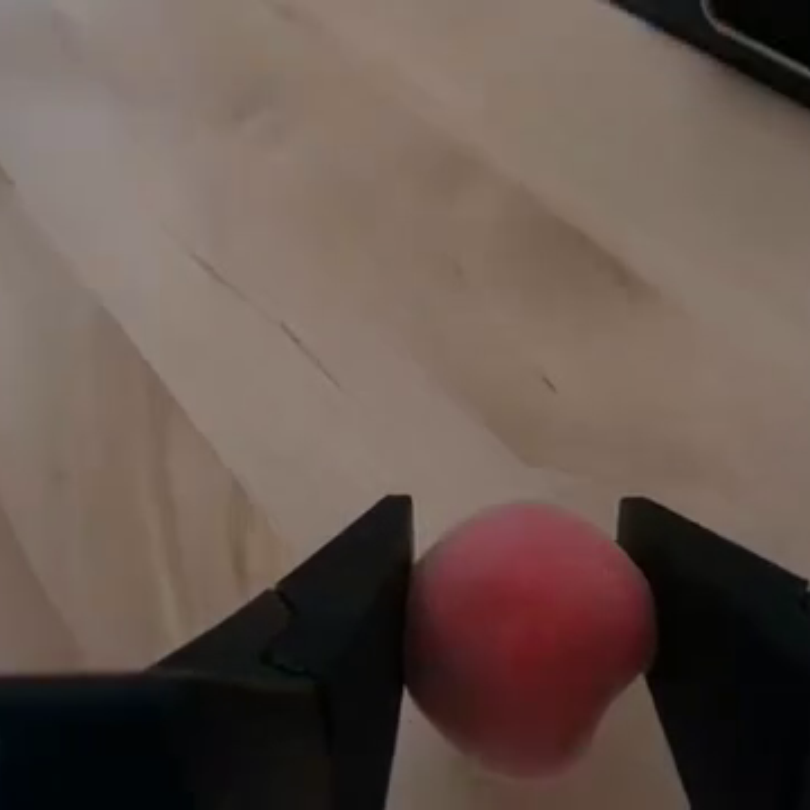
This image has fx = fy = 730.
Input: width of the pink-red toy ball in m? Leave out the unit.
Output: 0.029
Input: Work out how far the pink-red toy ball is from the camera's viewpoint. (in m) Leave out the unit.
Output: 0.087
